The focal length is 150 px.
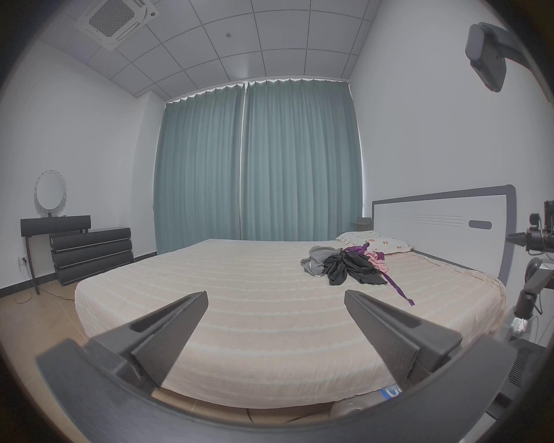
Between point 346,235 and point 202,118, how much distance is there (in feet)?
8.84

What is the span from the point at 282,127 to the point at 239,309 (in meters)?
2.19

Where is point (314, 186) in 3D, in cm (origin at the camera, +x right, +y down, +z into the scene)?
(49.8, -47.1, 192.5)

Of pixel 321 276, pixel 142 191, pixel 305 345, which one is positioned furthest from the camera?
pixel 142 191

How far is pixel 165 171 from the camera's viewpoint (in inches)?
81.56

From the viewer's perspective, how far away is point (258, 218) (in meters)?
2.01

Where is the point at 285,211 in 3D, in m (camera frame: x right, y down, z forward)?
(0.123, -0.137, 1.977)

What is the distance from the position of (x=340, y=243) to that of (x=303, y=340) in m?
1.26

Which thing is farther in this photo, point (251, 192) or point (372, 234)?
point (251, 192)

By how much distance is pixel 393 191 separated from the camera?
1198 mm

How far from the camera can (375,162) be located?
149.9cm

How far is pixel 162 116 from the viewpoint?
6.561 feet

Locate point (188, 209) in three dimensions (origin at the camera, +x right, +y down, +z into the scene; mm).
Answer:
(-1338, -184, 2083)

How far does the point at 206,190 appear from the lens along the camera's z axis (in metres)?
2.04

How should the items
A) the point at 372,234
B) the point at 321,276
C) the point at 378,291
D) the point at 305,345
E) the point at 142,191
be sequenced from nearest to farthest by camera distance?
the point at 305,345 → the point at 378,291 → the point at 321,276 → the point at 372,234 → the point at 142,191

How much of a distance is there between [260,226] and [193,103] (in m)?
2.45

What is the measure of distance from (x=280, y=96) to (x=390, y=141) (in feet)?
5.58

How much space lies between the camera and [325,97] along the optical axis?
1813mm

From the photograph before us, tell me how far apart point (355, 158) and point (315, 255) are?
1759mm

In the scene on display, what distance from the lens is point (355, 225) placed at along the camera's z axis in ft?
6.28

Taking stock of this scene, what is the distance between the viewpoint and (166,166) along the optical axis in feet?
6.78

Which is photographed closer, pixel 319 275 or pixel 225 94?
pixel 319 275

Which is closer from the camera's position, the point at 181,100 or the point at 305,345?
the point at 305,345
